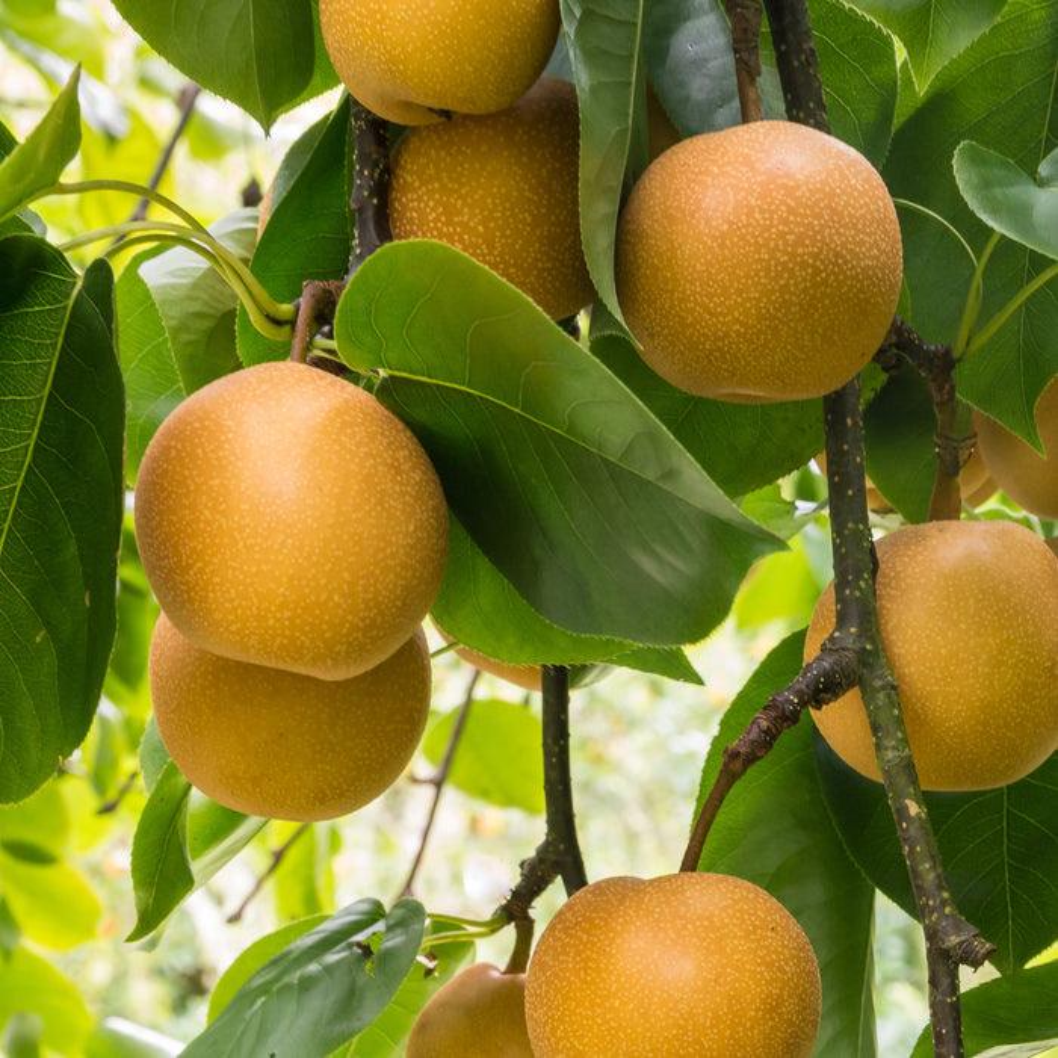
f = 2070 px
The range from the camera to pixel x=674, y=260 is 0.536m.
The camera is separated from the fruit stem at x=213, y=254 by 0.580m.
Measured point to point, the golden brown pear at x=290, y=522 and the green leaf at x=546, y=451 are 0.070m apart.
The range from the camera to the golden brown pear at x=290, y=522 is 0.508m.
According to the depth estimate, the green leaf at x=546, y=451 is 0.531m from the camera.
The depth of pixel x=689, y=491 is 0.498m.
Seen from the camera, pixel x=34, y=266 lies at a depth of 0.567m.
